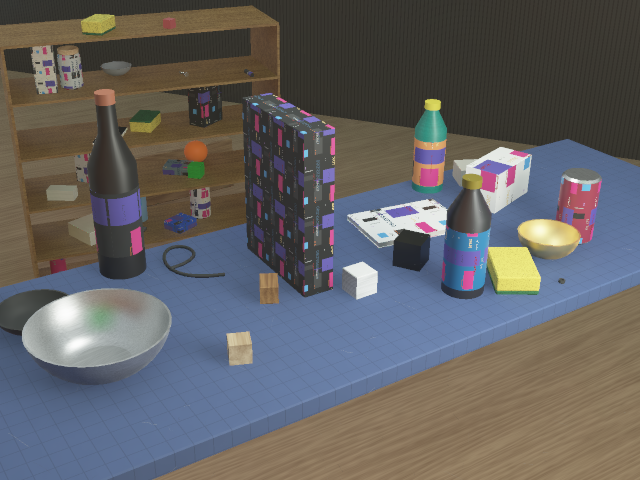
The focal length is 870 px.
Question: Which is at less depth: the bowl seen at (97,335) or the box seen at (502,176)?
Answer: The bowl, it seems.

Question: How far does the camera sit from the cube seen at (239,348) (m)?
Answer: Roughly 1.19 m from the viewpoint.

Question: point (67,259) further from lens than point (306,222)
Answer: yes

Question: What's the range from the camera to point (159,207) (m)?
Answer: About 3.09 m from the camera.

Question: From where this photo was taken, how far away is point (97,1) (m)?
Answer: Looks like 4.79 m.

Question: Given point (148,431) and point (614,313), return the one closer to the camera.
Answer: Point (148,431), by the look of it.

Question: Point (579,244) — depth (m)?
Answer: Somewhere near 1.52 m.

